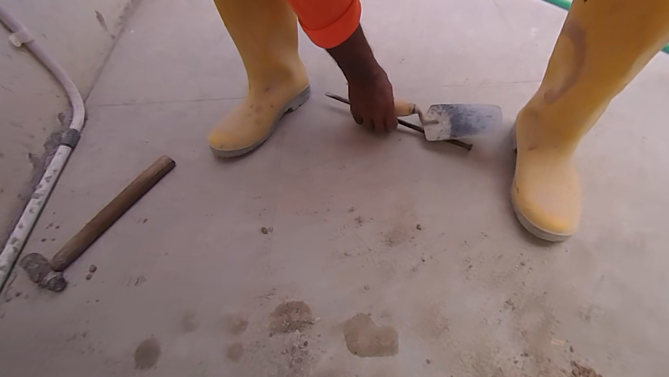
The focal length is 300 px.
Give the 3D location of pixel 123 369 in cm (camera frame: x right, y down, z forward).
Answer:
(-29.9, 25.6, 42.2)

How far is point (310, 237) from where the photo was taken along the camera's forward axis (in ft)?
1.656

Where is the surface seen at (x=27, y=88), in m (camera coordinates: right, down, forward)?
(-0.607, -0.197, 0.588)

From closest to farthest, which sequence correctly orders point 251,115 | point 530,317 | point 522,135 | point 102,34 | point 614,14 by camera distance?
point 614,14, point 530,317, point 522,135, point 251,115, point 102,34

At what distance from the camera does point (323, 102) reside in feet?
2.244

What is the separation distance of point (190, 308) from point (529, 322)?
49.8cm

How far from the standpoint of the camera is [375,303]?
0.444m

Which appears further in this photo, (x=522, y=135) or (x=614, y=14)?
(x=522, y=135)

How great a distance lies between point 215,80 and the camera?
0.792 meters

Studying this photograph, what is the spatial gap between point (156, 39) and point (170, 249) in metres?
0.679

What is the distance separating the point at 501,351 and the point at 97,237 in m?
0.674

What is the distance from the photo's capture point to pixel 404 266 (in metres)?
0.471

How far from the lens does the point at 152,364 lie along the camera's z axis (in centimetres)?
42.1

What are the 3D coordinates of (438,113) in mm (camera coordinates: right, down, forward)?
(212, -153, 606)

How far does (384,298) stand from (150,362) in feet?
1.139

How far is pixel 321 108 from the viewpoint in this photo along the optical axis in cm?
67.6

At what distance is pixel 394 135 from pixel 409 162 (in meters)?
0.073

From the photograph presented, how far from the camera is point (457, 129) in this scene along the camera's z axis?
57.4 centimetres

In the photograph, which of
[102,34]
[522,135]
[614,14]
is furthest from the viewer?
[102,34]

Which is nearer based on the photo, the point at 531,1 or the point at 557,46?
the point at 557,46

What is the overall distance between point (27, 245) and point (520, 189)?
865mm

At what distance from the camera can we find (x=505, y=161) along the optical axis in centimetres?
56.8
